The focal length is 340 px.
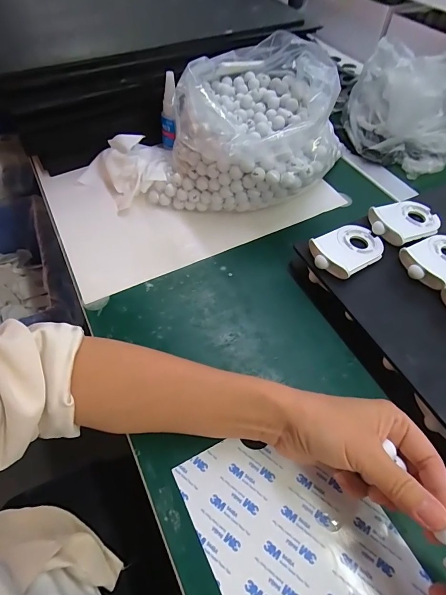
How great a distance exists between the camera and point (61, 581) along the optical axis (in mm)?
333

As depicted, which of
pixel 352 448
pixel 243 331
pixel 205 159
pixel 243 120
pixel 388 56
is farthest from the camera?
pixel 388 56

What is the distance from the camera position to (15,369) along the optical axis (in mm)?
241

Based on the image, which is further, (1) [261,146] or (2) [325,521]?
(1) [261,146]

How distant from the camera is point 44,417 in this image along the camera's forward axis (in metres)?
0.255

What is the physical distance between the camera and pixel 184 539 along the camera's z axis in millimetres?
255

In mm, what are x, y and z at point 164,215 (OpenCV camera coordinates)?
(-80, -111, 458)

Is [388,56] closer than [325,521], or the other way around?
[325,521]

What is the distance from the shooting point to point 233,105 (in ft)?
1.536

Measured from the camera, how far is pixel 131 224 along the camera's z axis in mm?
468

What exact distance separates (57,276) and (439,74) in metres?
0.765

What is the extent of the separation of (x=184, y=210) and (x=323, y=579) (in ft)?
1.361

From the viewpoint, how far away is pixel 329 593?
0.239 meters

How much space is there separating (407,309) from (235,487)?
236mm

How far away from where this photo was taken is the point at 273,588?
239mm

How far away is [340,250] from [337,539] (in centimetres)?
26.6

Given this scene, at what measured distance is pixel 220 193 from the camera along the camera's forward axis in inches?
16.78

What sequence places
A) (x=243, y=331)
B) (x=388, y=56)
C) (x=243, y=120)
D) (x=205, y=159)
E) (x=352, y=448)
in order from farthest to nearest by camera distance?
(x=388, y=56) > (x=243, y=120) > (x=205, y=159) > (x=243, y=331) > (x=352, y=448)

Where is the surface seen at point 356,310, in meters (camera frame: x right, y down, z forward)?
(0.136, 0.013, 0.342)

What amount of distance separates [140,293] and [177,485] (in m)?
0.202

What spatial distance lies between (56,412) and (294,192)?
13.59 inches

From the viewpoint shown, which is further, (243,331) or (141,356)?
(243,331)

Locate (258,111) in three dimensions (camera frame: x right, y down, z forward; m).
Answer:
(0.049, -0.259, 0.469)
